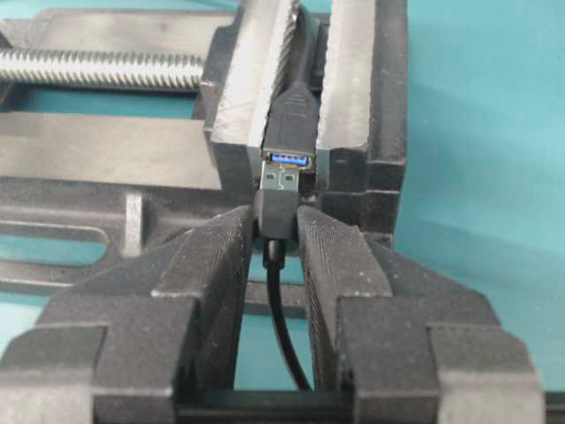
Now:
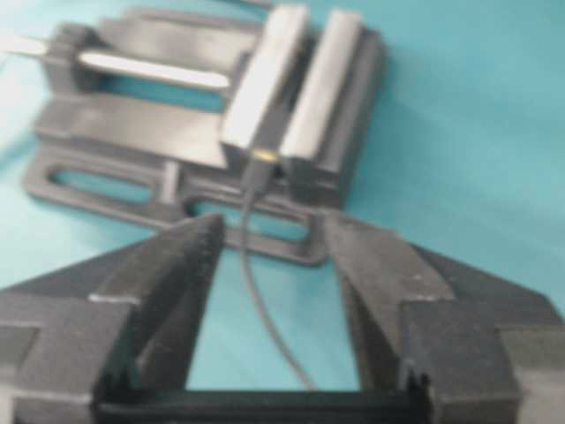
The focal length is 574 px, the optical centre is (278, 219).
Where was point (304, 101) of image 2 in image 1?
[331, 74]
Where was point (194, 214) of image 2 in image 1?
hidden
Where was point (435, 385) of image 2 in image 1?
on the gripper
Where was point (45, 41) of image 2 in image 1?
out of view
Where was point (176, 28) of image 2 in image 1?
[112, 22]
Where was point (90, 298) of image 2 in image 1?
on the gripper
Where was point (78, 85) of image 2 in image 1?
out of view
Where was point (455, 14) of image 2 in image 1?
out of view
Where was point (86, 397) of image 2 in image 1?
on the gripper
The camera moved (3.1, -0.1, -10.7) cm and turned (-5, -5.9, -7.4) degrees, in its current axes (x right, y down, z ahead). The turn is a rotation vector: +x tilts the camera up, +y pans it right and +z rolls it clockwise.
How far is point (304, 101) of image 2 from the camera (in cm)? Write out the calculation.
Same point in image 1: (331, 74)
Lens distortion: small
With the camera's turn undone = (331, 74) rotated by (5, 5.9, 7.4) degrees = (416, 29)
Shift in x = 416 - 304 = 112 px
Pixels from centre = 416 - 278 = 138 px
Depth = (focal length × move right - pixels from centre × move ahead) / shift = (574 × 3.1 - 138 × (-10.7)) / 112 = (1779.4 - (-1476.6)) / 112 = 3256 / 112 = 29.1 cm
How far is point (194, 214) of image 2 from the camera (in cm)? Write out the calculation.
Same point in image 1: hidden, so can't triangulate
Estimated depth ≈ 31.0 cm
